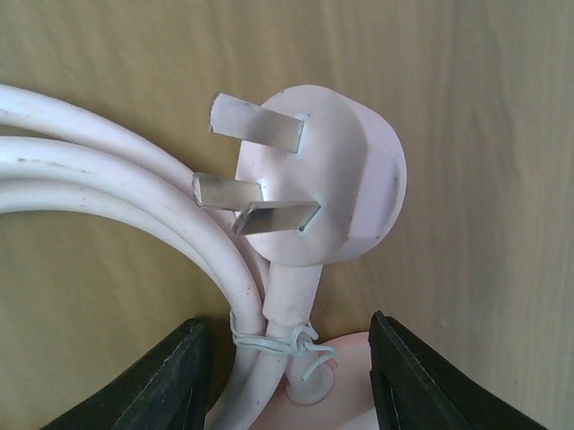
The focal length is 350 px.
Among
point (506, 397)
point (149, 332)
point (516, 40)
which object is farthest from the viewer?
point (506, 397)

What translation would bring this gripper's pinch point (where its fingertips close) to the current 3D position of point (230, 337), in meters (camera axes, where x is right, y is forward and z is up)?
(-0.017, 0.003, -0.001)

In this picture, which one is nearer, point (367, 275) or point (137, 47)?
point (137, 47)

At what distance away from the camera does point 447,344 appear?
13.9 centimetres

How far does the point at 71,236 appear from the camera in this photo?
0.251 feet

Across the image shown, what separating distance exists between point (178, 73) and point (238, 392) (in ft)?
0.258

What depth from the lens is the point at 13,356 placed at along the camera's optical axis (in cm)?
7.9

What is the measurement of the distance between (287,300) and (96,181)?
0.048 metres

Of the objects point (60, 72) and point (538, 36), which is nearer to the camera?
point (60, 72)

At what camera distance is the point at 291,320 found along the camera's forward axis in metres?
0.084

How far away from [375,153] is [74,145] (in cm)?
5.8

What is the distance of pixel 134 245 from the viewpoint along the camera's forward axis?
8.2 cm

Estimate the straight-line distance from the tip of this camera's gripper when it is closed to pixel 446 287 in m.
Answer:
0.068

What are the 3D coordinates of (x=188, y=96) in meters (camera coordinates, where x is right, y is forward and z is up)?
(-0.022, 0.078, 0.027)

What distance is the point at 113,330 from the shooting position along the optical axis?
85 mm

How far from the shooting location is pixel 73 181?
0.067m

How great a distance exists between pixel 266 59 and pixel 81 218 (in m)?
0.056

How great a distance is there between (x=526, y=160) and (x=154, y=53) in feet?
0.425

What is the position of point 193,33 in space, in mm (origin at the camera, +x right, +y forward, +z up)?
(-21, 75, 40)

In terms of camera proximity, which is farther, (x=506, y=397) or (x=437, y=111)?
(x=506, y=397)

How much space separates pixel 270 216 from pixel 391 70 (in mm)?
62

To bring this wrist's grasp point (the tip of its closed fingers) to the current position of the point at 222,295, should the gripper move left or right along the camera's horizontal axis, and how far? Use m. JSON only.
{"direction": "left", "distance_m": 0.018}

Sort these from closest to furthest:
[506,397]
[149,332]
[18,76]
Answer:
[18,76] → [149,332] → [506,397]

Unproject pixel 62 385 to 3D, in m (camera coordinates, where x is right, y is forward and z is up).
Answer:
(-0.055, 0.084, -0.041)

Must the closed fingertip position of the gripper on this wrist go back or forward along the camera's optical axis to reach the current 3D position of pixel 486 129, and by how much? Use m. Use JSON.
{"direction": "forward", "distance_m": 0.021}

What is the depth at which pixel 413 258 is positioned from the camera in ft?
0.390

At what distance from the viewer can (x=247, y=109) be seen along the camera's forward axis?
0.194ft
